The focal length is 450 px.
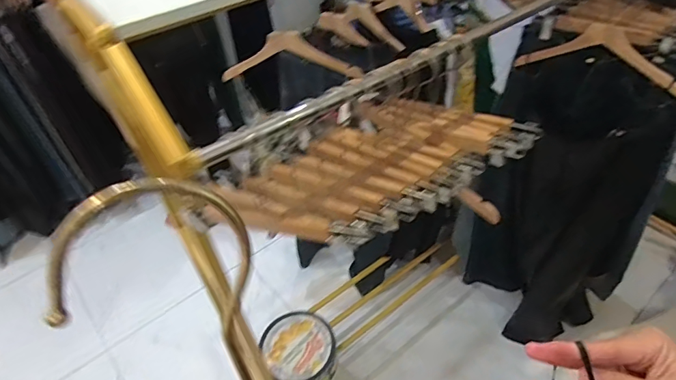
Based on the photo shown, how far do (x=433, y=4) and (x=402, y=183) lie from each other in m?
0.72

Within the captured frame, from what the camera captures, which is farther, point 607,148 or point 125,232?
point 125,232

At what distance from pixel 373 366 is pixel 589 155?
914mm

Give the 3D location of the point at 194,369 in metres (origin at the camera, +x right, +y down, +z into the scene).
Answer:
(-0.502, 0.629, 1.571)

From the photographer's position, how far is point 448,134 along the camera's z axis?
0.75 m

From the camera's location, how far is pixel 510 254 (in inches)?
58.90

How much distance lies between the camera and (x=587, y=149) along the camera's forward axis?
47.24 inches

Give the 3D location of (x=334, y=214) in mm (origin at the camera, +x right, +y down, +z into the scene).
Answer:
(-5, 36, 639)

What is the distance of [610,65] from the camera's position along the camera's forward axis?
1.01m

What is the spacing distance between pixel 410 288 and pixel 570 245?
21.90 inches

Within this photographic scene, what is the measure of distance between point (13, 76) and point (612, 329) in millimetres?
2254

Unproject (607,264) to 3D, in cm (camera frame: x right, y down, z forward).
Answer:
(86.6, 24.0, 143.8)

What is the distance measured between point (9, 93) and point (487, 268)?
5.948 ft

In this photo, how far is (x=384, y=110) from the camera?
773 millimetres

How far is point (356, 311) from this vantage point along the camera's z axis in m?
1.54

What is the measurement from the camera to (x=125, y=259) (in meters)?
1.90

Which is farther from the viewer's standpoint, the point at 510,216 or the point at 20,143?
the point at 20,143

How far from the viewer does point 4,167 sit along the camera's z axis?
5.576 ft

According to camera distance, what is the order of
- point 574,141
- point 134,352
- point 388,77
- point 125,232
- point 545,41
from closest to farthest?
point 388,77
point 545,41
point 574,141
point 134,352
point 125,232

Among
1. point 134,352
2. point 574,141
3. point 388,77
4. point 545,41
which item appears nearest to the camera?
point 388,77

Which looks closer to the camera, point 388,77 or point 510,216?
point 388,77

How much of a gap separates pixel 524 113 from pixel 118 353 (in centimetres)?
158.5

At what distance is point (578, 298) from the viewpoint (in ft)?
4.93
